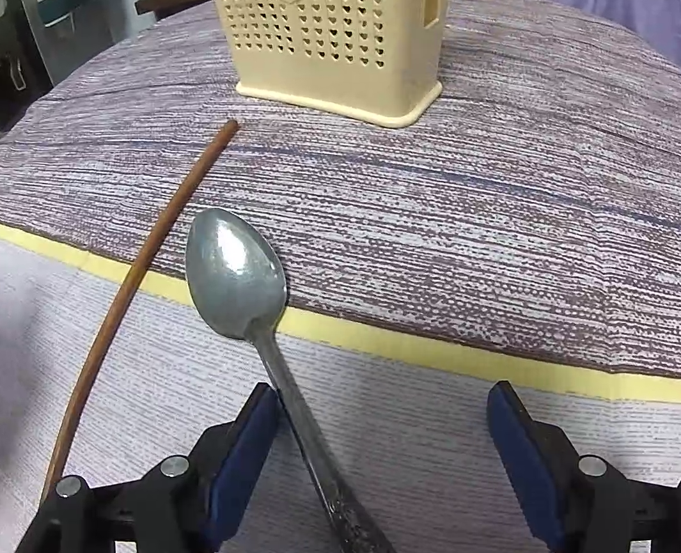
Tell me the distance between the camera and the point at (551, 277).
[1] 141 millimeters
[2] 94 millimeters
1
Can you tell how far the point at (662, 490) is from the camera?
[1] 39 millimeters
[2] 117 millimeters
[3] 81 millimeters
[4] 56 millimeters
4
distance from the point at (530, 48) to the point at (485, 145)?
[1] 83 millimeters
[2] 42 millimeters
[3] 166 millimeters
3
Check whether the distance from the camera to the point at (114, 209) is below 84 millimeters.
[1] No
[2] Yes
1
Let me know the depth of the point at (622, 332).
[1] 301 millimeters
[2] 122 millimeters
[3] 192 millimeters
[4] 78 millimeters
2
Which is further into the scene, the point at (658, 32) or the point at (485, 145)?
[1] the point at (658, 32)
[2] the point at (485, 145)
1
